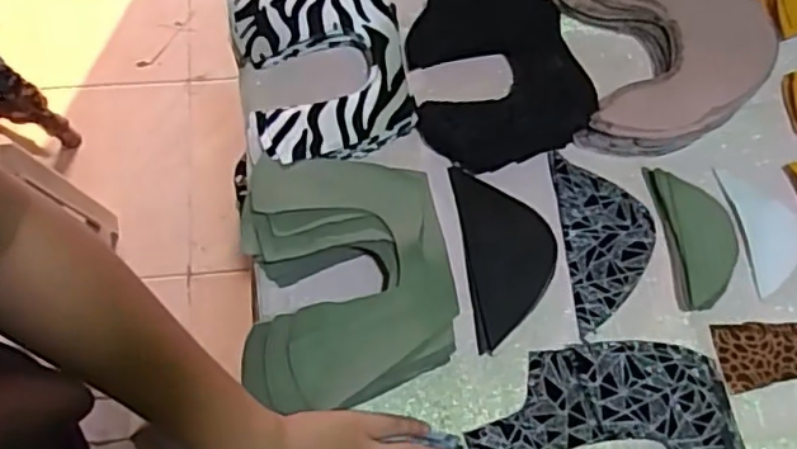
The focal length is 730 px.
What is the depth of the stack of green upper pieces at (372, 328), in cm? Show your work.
Edge pixels: (348, 161), (348, 407)
True size ≈ 17.8 cm
Apparent size = 407 − 161 = 246 px
Depth = focal length × true size ÷ apparent size = 730 × 17.8 ÷ 246 = 52.8 cm
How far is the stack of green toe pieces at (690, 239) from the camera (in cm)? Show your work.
Edge pixels: (660, 169), (699, 310)
True size ≈ 11.5 cm
Apparent size = √((699 − 660)² + (310 − 169)²) = 146 px
Depth = focal length × true size ÷ apparent size = 730 × 11.5 ÷ 146 = 57.5 cm
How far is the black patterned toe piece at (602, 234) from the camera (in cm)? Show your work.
Edge pixels: (557, 151), (588, 336)
True size ≈ 14.7 cm
Apparent size = √((588 − 557)² + (336 − 151)²) = 188 px
Depth = focal length × true size ÷ apparent size = 730 × 14.7 ÷ 188 = 57.1 cm
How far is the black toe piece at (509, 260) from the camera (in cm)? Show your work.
Edge pixels: (460, 168), (490, 352)
True size ≈ 14.4 cm
Apparent size = √((490 − 460)² + (352 − 168)²) = 186 px
Depth = focal length × true size ÷ apparent size = 730 × 14.4 ÷ 186 = 56.5 cm
